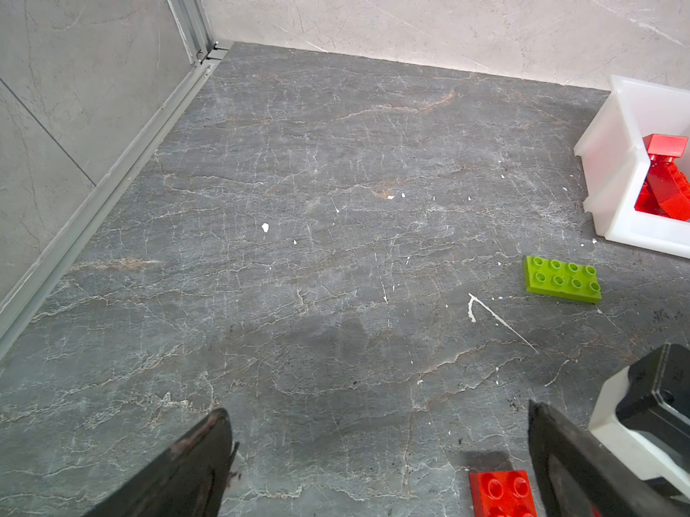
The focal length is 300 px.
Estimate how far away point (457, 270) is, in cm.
28.3
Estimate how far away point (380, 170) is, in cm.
34.6
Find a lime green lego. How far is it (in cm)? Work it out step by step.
Pixel: (569, 281)
Endpoints: (524, 273), (599, 286)
Size in the image = √((599 - 524)² + (286 - 273)²) = 76 px
True size ≈ 6.6 cm
Depth = focal length × true size / size in the image = 300 × 6.6 / 76 = 26.1 cm
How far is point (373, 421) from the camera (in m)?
0.214
